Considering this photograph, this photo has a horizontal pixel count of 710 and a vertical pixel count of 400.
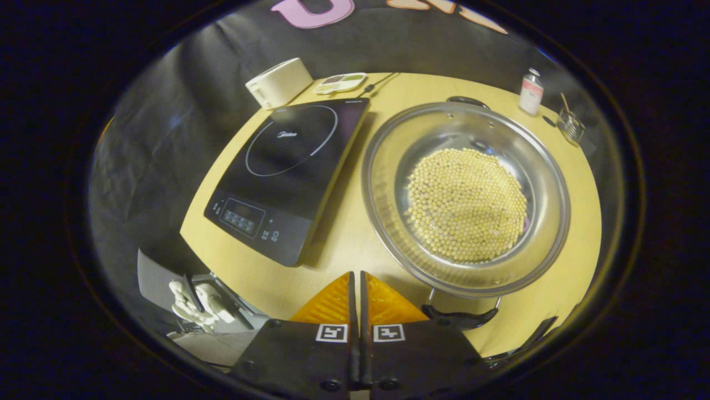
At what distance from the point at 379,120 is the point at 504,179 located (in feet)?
0.867

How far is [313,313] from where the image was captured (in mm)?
79

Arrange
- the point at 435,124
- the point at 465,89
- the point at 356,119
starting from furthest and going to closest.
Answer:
the point at 465,89, the point at 356,119, the point at 435,124

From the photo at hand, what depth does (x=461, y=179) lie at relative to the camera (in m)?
0.220

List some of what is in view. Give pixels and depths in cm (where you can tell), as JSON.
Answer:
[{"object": "small divided dish", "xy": [338, 84], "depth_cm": 41.6}, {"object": "bottle", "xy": [531, 92]}, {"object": "wide steel pot", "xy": [388, 183], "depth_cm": 20.7}, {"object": "black induction cooktop", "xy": [285, 178], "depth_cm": 22.5}, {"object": "white toaster", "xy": [277, 84], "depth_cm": 36.6}, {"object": "glass holder", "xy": [571, 125]}]

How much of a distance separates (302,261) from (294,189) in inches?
3.97

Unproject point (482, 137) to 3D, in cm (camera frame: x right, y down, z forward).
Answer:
(20.4, -12.3, 21.5)

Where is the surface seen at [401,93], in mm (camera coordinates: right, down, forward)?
(118, -325, 363)

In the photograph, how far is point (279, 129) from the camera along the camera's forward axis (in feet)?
0.919

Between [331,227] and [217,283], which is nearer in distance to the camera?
[331,227]

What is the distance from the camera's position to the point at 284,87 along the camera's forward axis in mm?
395

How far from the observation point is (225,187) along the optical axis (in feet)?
0.771

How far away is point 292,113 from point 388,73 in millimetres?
418

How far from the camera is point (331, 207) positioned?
254mm

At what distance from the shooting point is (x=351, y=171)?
273mm

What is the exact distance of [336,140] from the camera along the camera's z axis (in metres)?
0.243

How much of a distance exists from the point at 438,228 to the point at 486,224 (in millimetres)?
69
